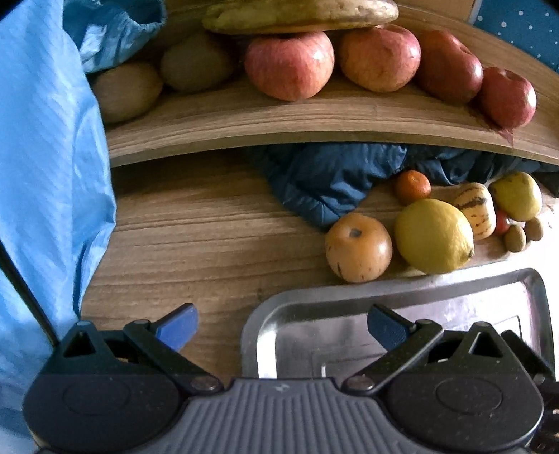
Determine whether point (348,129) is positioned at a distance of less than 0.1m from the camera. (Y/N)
N

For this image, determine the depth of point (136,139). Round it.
0.17m

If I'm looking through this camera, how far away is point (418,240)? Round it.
0.15m

